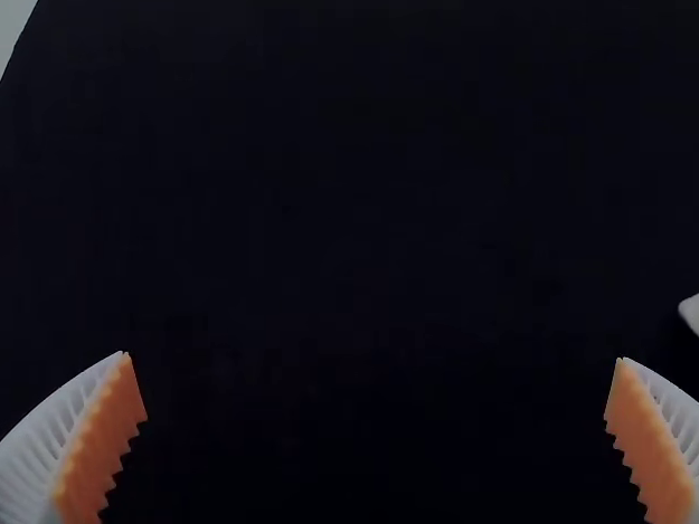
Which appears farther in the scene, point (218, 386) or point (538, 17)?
point (538, 17)

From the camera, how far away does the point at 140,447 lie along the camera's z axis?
20.5cm

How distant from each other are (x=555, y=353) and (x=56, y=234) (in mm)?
221

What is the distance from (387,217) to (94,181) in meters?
0.140

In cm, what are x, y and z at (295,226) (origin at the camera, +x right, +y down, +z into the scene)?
(-2.2, -1.5, 25.5)

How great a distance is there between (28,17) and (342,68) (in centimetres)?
24.8

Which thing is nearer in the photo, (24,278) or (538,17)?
(24,278)

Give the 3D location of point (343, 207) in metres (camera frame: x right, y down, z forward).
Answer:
(-0.002, -0.023, 0.260)

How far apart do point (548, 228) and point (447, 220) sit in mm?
45

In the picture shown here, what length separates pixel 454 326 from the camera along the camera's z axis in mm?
232

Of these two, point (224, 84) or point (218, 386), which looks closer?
point (218, 386)

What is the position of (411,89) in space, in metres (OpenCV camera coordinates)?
(0.030, -0.086, 0.299)

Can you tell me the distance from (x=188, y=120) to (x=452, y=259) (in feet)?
0.476

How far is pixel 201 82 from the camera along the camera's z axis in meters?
0.302

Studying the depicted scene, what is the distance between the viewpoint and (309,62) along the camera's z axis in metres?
0.309

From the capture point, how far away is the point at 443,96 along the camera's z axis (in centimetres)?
29.7

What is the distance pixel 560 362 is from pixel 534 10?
0.233 meters

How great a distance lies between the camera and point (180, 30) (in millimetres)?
327

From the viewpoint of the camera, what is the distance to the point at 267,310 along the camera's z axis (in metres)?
0.235

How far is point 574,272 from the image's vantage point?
0.245m

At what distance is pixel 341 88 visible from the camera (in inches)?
11.75
